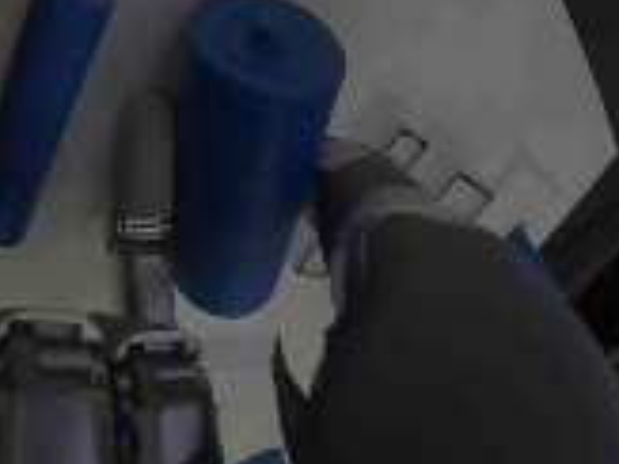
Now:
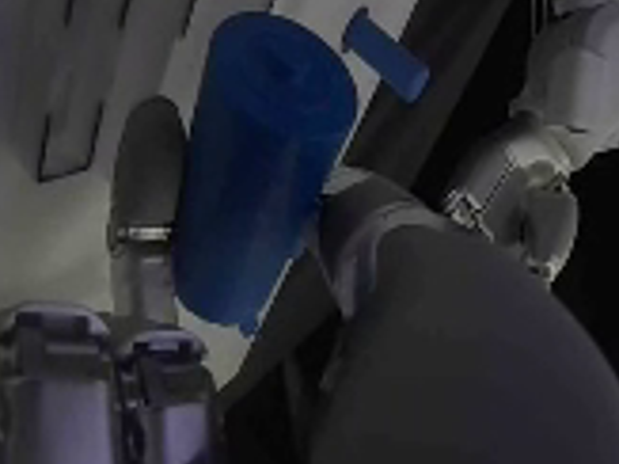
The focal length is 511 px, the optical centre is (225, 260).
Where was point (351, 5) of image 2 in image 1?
[516, 220]
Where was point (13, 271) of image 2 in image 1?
[227, 322]
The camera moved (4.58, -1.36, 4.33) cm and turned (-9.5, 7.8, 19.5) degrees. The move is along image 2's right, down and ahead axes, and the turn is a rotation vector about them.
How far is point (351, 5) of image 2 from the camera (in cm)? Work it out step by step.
Match in image 1: (516, 220)
Lens distortion: too large to triangulate
Depth ≈ 23.2 cm
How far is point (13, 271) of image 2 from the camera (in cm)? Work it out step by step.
Match in image 1: (227, 322)
Lens distortion: too large to triangulate
Depth ≈ 16.5 cm
